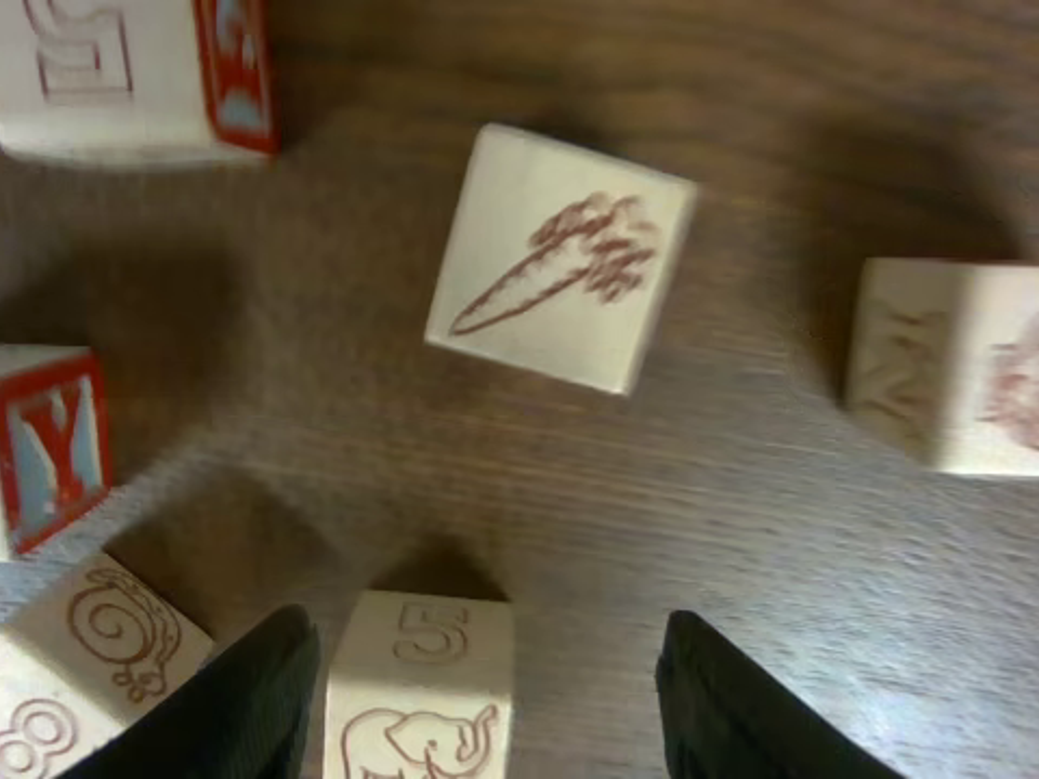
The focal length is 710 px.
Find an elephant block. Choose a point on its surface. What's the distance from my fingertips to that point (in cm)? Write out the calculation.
Where the fingertips would meet: at (481, 644), depth ≈ 9.5 cm
Elephant block: at (418, 693), depth ≈ 11.3 cm
Forward = object depth - fingertip depth = 11.3 - 9.5 = 1.8 cm
Right of the fingertips ≈ -1.0 cm
Down from the fingertips ≈ 1.5 cm
Total distance = sqrt(forward^2 + right^2 + down^2) = sqrt(1.8^2 + (-1.0)^2 + 1.5^2) = 2.5 cm
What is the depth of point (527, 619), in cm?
14.2
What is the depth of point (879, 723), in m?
0.145
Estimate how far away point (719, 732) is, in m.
0.072
